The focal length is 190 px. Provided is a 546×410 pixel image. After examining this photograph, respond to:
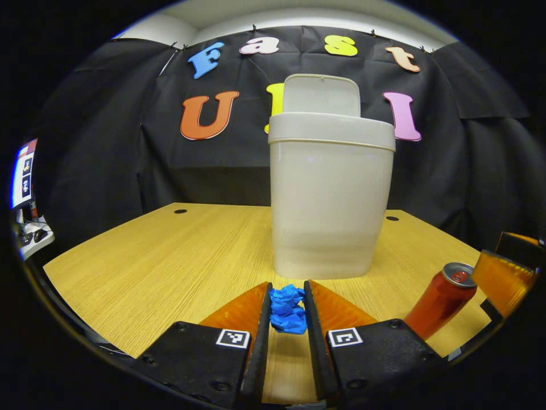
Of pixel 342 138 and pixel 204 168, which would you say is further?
pixel 204 168

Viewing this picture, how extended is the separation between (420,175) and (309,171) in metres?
0.720

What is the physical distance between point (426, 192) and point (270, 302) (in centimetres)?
84.9

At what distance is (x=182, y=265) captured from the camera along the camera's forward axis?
302 millimetres

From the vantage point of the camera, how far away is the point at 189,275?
27.3 centimetres

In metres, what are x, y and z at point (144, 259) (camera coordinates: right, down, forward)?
(-0.274, 0.126, 0.298)

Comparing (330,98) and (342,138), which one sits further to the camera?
(330,98)

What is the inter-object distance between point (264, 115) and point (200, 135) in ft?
0.985

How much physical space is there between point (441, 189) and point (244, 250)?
2.764ft

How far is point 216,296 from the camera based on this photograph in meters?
0.229

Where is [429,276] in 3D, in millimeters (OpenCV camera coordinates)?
(291, 155, 222)

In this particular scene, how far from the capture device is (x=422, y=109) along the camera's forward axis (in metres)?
0.501

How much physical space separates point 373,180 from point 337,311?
0.195 m

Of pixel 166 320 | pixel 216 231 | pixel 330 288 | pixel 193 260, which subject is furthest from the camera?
pixel 216 231

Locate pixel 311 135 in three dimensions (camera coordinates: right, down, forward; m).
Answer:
(0.046, -0.098, 0.208)

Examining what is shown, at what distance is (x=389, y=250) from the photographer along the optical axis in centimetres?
33.8

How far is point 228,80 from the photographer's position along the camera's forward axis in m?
0.656

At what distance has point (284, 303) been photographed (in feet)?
0.368

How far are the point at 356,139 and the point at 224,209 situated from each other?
58.8cm

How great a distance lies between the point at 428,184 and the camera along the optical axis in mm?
587

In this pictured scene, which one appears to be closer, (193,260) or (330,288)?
(330,288)

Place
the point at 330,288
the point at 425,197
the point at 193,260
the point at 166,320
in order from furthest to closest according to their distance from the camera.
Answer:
the point at 425,197
the point at 193,260
the point at 330,288
the point at 166,320

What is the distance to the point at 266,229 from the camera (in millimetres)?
500
